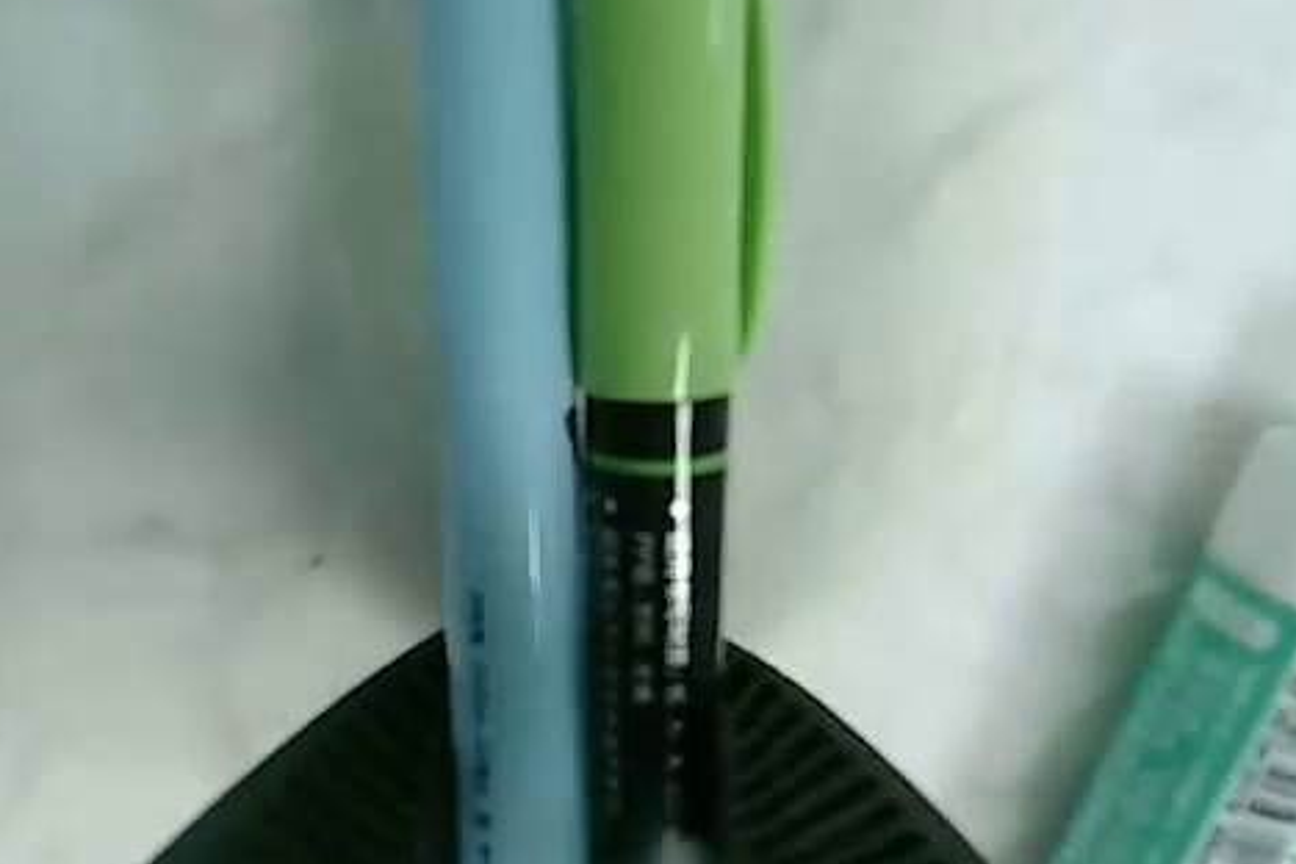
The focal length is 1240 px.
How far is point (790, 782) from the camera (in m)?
0.109
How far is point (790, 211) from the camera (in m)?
0.130
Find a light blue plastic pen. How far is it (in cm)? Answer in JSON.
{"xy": [491, 42], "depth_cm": 10.3}
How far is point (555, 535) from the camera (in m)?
0.111
